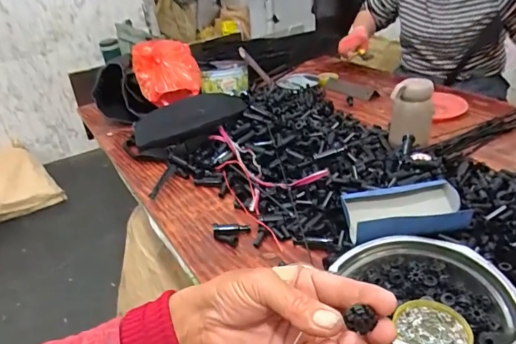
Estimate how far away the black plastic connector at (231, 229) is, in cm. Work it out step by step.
Edges: (212, 229), (250, 228)
True size ≈ 6.6 cm
Apparent size = √((250 - 212)² + (229 - 228)²) = 38 px
Focal length ≈ 410 px
Depth = focal length · true size / apparent size = 410 · 6.6 / 38 = 71.2 cm
